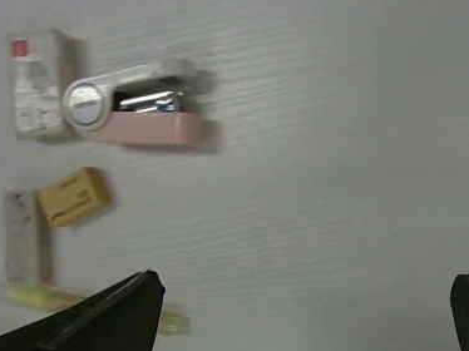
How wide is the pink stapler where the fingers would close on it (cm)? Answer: 3.7
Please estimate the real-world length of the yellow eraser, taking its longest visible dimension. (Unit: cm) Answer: 3.6
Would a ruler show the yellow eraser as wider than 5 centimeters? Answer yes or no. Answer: No.
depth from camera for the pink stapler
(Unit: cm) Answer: 24.0
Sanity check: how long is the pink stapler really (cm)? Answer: 6.0
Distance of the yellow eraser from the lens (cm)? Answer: 25.8
